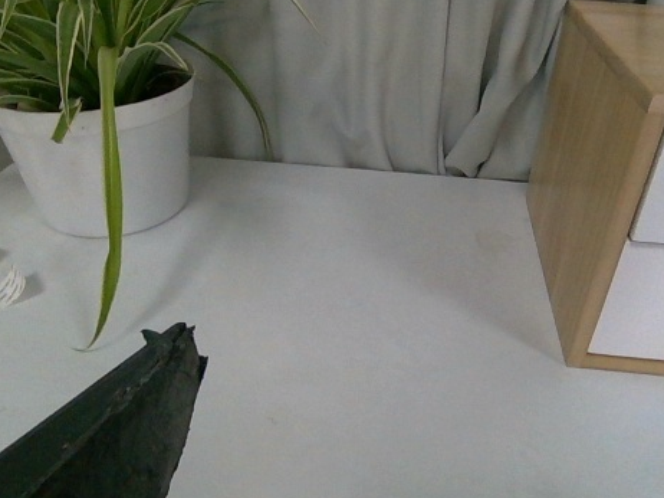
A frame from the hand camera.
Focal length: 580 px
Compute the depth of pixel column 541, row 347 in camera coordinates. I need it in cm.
42.4 cm
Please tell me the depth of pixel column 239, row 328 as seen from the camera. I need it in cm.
44.5 cm
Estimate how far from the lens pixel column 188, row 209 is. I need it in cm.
58.7 cm
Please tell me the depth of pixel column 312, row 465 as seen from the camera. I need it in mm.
347 mm
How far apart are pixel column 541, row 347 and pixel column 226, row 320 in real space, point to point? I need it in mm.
242 mm
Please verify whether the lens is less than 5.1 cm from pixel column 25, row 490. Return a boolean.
false
